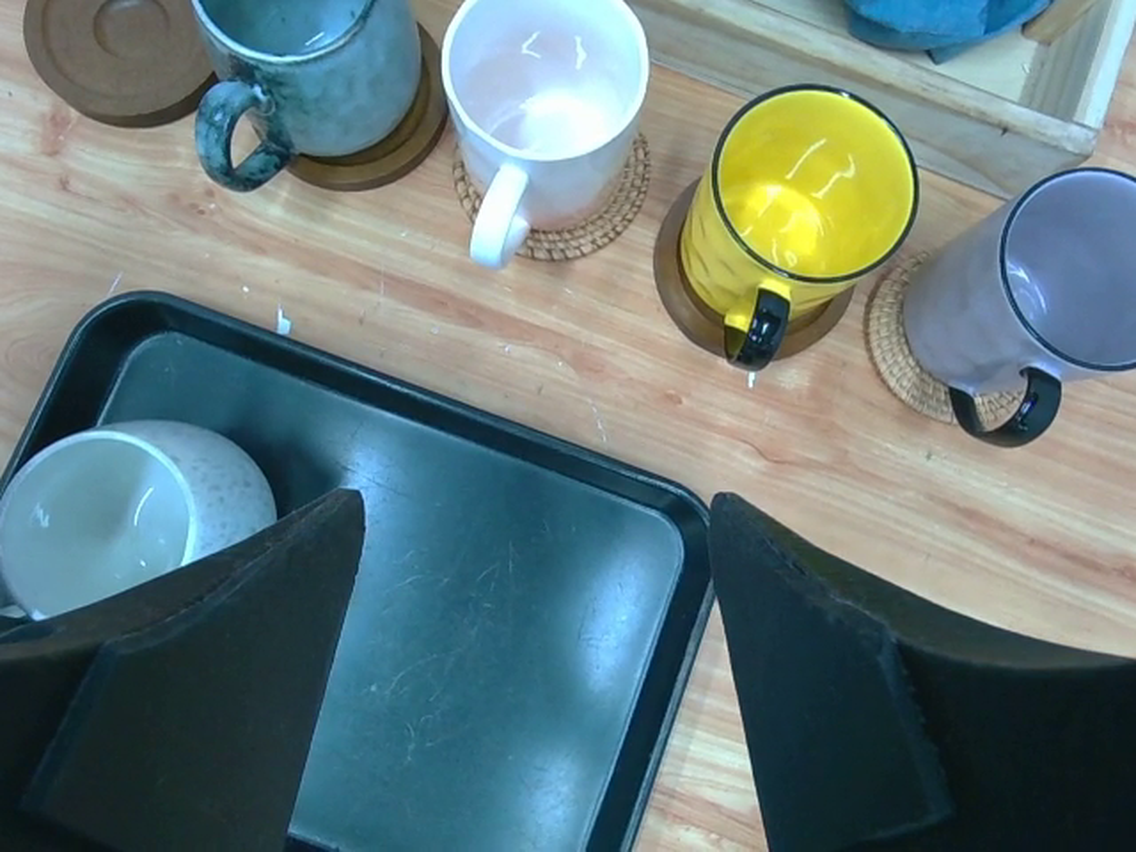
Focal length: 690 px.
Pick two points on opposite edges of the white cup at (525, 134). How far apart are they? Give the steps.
Actual size ≈ 7.5 cm
Opposite edges: (458, 134), (634, 134)
Apparent size = 634 − 458 = 176 px
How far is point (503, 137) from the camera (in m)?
0.368
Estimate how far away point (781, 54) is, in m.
0.350
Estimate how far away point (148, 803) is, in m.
0.074
